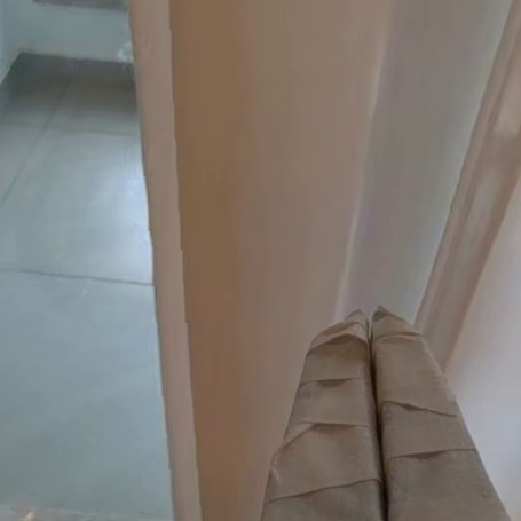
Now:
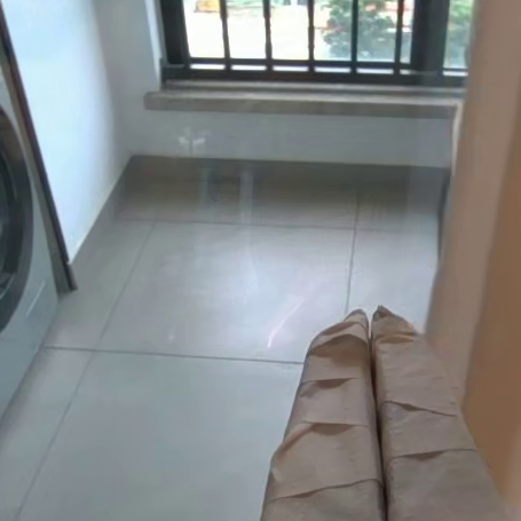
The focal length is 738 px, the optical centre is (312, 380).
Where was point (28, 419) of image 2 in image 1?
out of view
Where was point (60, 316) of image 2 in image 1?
out of view
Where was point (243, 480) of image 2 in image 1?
[111, 411]
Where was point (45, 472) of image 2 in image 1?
out of view
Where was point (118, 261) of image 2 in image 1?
out of view
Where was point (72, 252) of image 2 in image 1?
out of view
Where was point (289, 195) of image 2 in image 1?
hidden
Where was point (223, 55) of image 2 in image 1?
out of view
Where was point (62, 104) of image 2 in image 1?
out of view
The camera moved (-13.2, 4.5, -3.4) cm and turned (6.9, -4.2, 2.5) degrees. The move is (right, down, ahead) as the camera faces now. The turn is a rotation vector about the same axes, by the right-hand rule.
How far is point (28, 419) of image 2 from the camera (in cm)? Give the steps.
In image 1: out of view, so can't triangulate
Estimated depth: about 149.9 cm
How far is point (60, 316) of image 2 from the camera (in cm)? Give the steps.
In image 1: out of view, so can't triangulate
Estimated depth: about 168.1 cm
